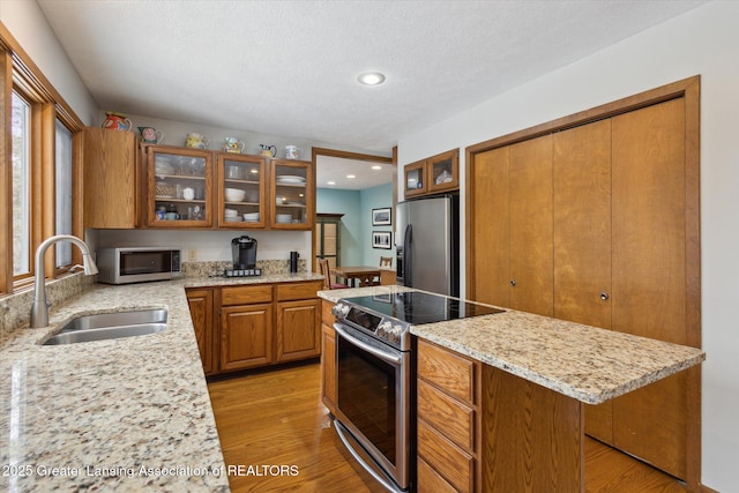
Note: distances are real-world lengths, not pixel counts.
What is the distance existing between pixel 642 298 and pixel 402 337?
1.45 meters

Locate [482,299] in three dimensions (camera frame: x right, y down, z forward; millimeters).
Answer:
(948, 447, 3066)

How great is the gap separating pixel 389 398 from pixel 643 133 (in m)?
1.99

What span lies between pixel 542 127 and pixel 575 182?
47cm

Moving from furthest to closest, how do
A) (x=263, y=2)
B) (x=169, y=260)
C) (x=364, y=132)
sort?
(x=364, y=132)
(x=169, y=260)
(x=263, y=2)

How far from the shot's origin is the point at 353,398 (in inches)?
81.9

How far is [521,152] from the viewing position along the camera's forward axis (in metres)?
2.74

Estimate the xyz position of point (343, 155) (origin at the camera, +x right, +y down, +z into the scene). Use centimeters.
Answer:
(-31, -109, 437)

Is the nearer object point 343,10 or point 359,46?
point 343,10

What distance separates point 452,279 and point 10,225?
284cm

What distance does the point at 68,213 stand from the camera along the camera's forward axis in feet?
8.68

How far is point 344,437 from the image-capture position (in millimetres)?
2176

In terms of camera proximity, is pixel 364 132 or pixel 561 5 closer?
pixel 561 5

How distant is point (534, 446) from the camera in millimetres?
1356

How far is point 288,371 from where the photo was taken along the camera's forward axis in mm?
3436

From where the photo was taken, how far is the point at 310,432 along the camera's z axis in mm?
2336

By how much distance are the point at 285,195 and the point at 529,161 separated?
91.6 inches

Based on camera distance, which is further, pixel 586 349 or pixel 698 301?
pixel 698 301

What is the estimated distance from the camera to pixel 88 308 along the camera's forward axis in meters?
1.91

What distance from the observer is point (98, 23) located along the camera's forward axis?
192 centimetres

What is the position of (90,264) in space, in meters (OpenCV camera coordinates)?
(-1.17, 0.08, 1.53)

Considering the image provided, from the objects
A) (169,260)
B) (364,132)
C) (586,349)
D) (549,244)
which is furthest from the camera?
(364,132)

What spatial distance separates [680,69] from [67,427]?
9.05ft
